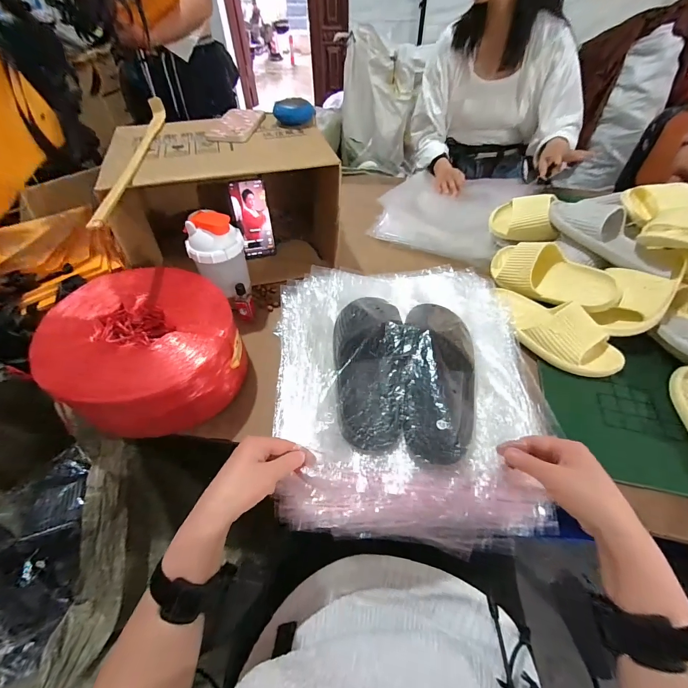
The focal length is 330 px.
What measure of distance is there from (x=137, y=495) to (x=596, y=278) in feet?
2.922

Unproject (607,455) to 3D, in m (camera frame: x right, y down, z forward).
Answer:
(0.404, 0.171, 0.512)

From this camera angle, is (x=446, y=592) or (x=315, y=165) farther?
(x=315, y=165)

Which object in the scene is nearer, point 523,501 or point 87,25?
point 523,501

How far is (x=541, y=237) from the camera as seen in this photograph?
0.737m

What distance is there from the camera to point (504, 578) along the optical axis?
17.62 inches

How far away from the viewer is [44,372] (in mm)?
450

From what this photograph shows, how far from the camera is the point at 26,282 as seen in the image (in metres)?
0.601

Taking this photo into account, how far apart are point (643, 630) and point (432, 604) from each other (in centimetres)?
25.9

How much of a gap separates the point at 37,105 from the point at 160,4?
0.771 meters

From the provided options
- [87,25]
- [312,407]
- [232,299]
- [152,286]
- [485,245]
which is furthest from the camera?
[87,25]

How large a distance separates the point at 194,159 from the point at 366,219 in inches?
16.66

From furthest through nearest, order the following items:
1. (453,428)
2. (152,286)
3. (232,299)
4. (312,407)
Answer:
(232,299)
(152,286)
(312,407)
(453,428)

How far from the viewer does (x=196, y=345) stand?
0.488m

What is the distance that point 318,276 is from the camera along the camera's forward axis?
650 mm

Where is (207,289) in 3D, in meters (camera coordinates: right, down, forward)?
(-0.224, -0.090, 0.550)

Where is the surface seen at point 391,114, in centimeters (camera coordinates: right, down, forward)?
(33.5, -161.3, 234.1)

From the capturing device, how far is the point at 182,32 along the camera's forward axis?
1182 mm

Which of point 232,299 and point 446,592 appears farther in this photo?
point 232,299

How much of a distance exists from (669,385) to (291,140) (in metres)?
0.815

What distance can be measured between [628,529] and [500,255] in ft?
1.953

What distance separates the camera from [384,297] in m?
0.641

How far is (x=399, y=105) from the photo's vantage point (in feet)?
7.600
